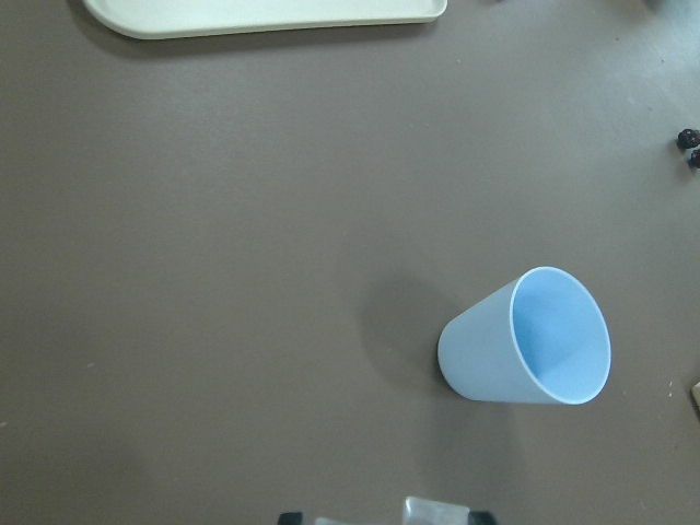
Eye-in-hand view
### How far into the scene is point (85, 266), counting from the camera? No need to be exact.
26 cm

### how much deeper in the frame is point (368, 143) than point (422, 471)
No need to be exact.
7 cm

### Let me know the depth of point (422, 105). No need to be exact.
42 cm

